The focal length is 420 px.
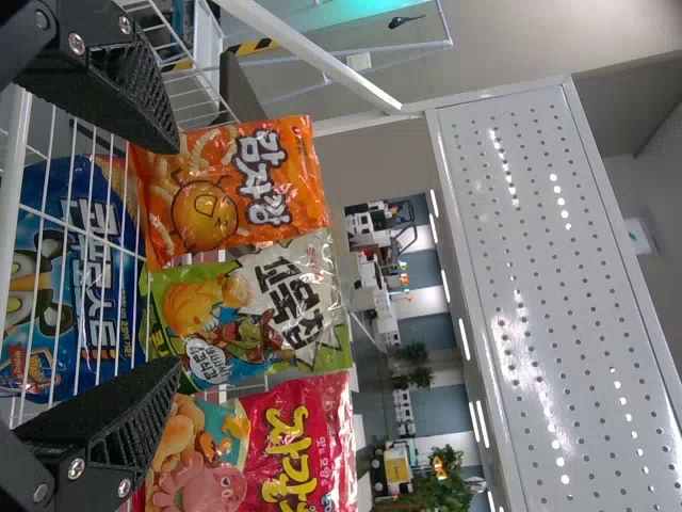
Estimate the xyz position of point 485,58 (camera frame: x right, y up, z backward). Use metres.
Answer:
(0.650, 0.913, -1.945)

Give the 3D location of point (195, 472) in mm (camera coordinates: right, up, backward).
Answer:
(-133, -194, -370)

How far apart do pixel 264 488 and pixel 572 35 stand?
223.7 cm

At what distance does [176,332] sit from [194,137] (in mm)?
220

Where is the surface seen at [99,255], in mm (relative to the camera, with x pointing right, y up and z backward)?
(-269, -2, -456)

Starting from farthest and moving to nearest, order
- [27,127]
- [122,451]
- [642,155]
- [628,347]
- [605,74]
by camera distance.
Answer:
1. [642,155]
2. [605,74]
3. [628,347]
4. [27,127]
5. [122,451]

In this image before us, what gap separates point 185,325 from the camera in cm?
43.8

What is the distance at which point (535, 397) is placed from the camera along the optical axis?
438mm

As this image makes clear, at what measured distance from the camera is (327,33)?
2.104 meters

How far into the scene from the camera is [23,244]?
0.434 m

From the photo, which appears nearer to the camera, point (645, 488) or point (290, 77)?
point (645, 488)

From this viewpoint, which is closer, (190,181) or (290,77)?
(190,181)

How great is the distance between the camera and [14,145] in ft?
1.040

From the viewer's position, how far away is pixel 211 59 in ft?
6.542

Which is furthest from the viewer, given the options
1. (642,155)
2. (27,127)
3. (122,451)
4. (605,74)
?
(642,155)

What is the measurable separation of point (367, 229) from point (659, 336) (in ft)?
24.606

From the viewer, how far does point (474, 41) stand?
77.49 inches

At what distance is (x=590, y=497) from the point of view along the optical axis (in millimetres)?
406

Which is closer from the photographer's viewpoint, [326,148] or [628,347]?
[628,347]

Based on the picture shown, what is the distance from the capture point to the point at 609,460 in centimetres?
41.2

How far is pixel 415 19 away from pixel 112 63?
222.5 cm

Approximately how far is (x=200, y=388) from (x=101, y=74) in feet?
1.269

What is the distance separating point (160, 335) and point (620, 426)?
481 millimetres
